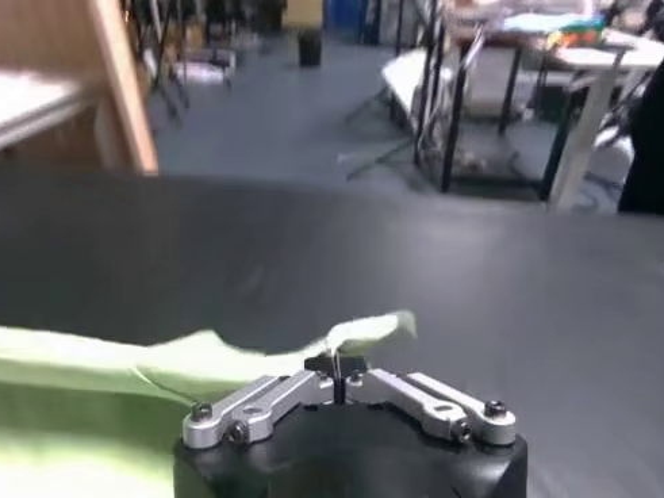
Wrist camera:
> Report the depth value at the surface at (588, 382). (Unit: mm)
about 306 millimeters
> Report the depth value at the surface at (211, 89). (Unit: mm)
about 4084 millimeters
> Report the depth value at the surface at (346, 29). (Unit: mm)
about 6858 millimeters
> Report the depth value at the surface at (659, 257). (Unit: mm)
about 427 millimeters
